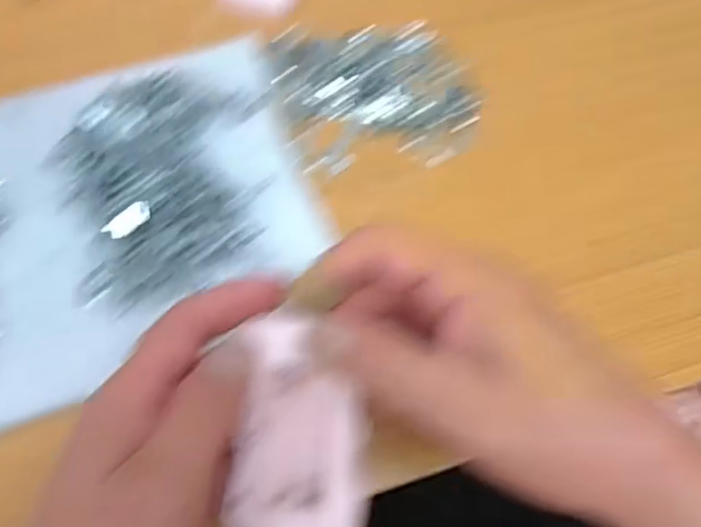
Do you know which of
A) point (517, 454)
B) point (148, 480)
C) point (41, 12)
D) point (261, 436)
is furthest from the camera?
point (41, 12)

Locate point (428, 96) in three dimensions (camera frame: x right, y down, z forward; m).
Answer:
(0.047, -0.103, 0.379)

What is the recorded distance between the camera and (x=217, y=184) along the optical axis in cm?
33.4

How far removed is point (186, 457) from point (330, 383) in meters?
0.063

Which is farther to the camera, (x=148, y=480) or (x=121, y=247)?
(x=121, y=247)

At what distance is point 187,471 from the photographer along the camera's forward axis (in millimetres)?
204

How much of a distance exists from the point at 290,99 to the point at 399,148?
7.4 centimetres

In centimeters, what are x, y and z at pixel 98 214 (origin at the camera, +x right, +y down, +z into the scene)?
(-13.5, -2.6, 32.1)

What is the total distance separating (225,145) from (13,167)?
0.398 ft

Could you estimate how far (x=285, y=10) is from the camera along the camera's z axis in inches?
15.66

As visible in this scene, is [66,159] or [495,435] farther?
[66,159]

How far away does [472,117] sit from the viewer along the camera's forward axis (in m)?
0.392

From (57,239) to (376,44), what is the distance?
0.750ft

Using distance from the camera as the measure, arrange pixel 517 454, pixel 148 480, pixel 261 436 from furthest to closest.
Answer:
pixel 261 436 > pixel 517 454 > pixel 148 480

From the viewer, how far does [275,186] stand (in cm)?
34.9

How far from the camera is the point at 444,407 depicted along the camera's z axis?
0.741 feet

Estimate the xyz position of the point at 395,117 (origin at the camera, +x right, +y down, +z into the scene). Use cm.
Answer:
(2.6, -8.9, 37.6)

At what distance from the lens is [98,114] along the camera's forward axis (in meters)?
0.336

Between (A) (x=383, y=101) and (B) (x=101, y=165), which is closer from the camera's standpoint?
(B) (x=101, y=165)

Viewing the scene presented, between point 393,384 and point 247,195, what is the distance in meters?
0.155

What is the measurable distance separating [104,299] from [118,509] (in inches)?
5.50

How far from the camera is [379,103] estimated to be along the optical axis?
0.378 metres

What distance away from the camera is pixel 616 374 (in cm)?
22.7
